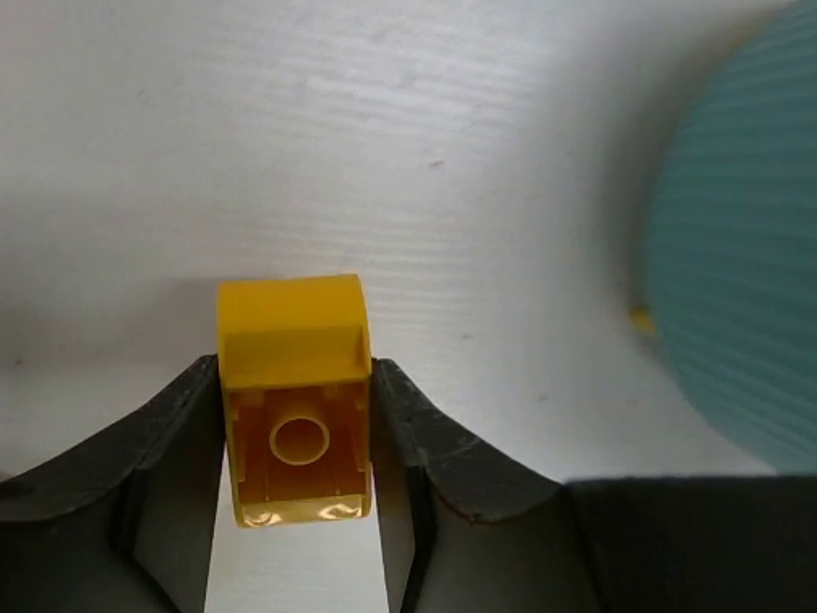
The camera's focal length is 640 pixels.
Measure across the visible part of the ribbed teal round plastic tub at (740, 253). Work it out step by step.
Physical size ≈ 10.2 cm
Edge pixels: (740, 51), (740, 443)
Apparent size = 443 − 51 = 392 px
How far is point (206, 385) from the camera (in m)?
0.124
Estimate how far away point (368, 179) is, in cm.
18.2
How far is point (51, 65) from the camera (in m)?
0.163
